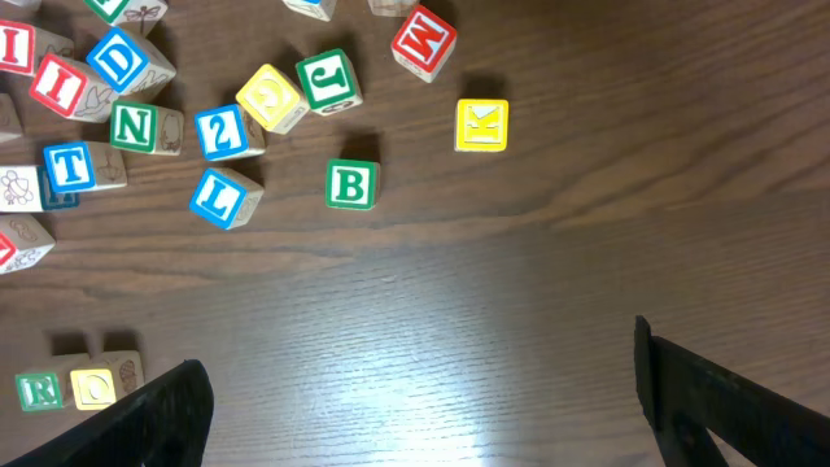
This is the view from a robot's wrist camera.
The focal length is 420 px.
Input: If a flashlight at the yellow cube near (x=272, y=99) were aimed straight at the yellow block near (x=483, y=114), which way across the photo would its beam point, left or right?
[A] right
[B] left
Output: [A]
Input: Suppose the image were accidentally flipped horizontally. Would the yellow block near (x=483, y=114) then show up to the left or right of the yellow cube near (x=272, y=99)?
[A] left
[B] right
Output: [A]
